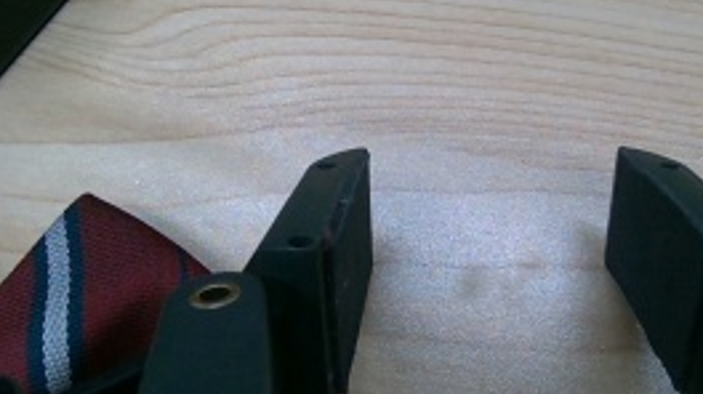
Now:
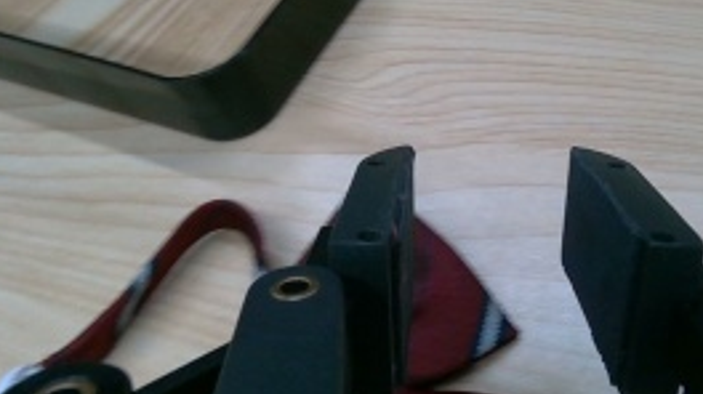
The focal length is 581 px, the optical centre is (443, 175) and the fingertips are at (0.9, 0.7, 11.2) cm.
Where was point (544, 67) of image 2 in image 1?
[387, 18]
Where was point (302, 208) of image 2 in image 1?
[15, 230]
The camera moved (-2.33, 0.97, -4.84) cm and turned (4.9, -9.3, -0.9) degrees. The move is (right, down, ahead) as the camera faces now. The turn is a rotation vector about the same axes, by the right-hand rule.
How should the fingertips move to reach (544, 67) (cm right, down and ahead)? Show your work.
In image 1: (387, 18)
Lens distortion: small
Without the rotation = (387, 18) rotated by (-4.9, 9.3, 0.9) degrees = (484, 70)
Parallax in x = 484 - 544 = -60 px
Pixels from centre = 484 - 443 = 41 px
Depth = (focal length * move right - pixels from centre * move ahead) / parallax = (581 * (-2.33) - 41 * (-4.84)) / (-60) = (-1353.73 - (-198.44)) / (-60) = -1155.29 / (-60) = 19.3 cm
Right of the camera = (x - centre x) * depth / focal length = (544 - 443) * 19.3 / 581 = 3.4 cm
Down from the camera = (y - centre y) * depth / focal length = (67 - 175) * 19.3 / 581 = -3.6 cm
Offset = (right, down, depth) - fingertips = (3.4, -3.6, 19.3) - (0.9, 0.7, 11.2) = (2.5, -4.3, 8.1) cm
Between the fingers? no
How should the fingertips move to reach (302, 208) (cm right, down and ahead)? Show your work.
In image 1: (15, 230)
Lens distortion: small
Without the rotation = (15, 230) rotated by (-4.9, 9.3, 0.9) degrees = (141, 267)
Parallax in x = 141 - 302 = -161 px
Pixels from centre = 141 - 443 = -302 px
Depth = (focal length * move right - pixels from centre * move ahead) / parallax = (581 * (-2.33) - (-302) * (-4.84)) / (-161) = (-1353.73 - 1461.68) / (-161) = -2815.41 / (-161) = 17.5 cm
Right of the camera = (x - centre x) * depth / focal length = (302 - 443) * 17.5 / 581 = -4.2 cm
Down from the camera = (y - centre y) * depth / focal length = (208 - 175) * 17.5 / 581 = 1.0 cm
Offset = (right, down, depth) - fingertips = (-4.2, 1.0, 17.5) - (0.9, 0.7, 11.2) = (-5.1, 0.3, 6.3) cm
Between the fingers? no
